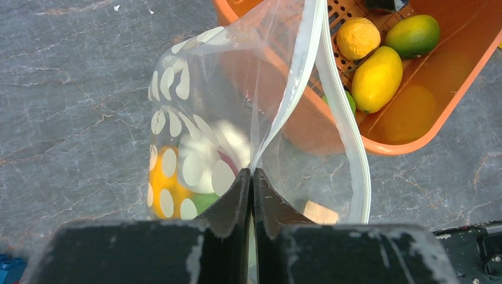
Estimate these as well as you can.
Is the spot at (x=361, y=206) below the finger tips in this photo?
Yes.
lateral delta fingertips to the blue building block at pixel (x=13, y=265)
0.263 m left.
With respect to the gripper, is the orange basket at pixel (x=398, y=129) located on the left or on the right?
Right.
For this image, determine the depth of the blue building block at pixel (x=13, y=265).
0.279 m.
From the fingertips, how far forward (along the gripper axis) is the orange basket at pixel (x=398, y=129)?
0.116 m.
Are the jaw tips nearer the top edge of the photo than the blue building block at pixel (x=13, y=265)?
Yes.
